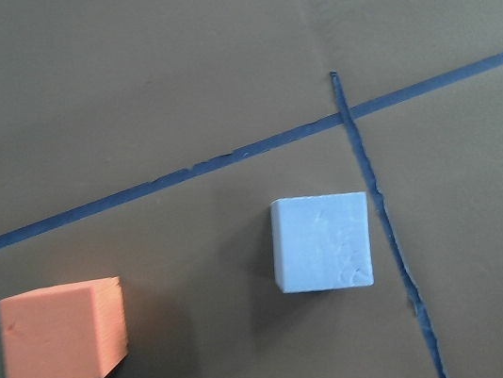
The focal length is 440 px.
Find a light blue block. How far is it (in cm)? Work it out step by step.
Pixel: (318, 231)
Edges: (317, 196), (325, 289)
Size in the image = sqrt((325 - 317)^2 + (289 - 196)^2) = 93 px
Real size: about 6.1 cm
Distance from the camera = focal length * real size / size in the image = 440 * 6.1 / 93 = 28.9 cm
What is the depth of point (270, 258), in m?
0.346
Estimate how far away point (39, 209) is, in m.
0.348
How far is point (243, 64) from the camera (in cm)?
35.7
